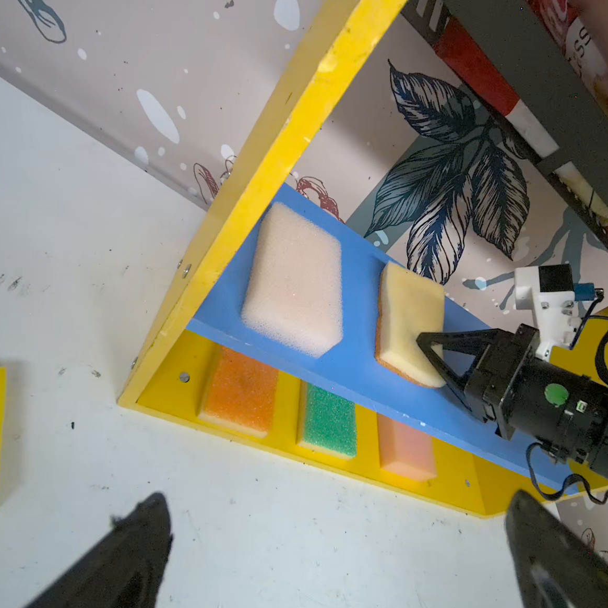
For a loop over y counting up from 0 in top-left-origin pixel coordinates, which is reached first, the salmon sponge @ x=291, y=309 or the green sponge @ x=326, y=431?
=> The salmon sponge
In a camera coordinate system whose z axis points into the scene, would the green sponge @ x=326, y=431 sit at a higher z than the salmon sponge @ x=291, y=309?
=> Yes
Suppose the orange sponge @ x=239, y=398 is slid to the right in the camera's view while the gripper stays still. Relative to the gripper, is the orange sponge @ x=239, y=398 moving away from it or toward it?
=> Toward it
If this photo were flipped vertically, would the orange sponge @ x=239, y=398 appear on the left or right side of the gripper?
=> Left
